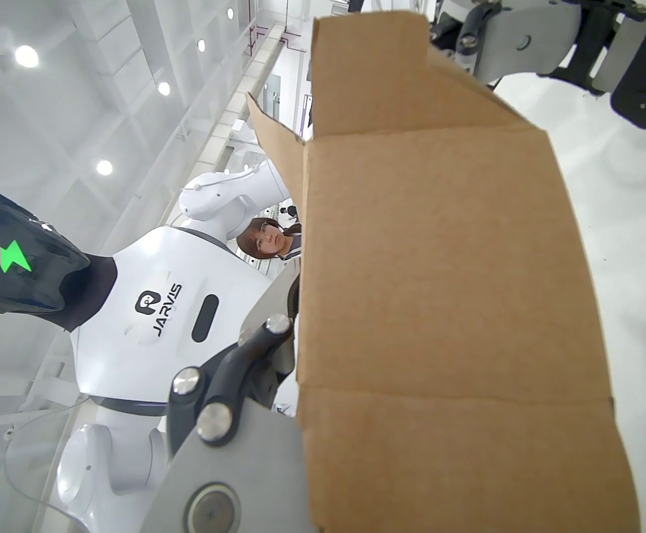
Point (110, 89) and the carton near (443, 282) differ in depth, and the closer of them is the carton near (443, 282).
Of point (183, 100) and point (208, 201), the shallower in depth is point (208, 201).
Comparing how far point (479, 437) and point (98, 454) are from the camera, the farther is point (98, 454).
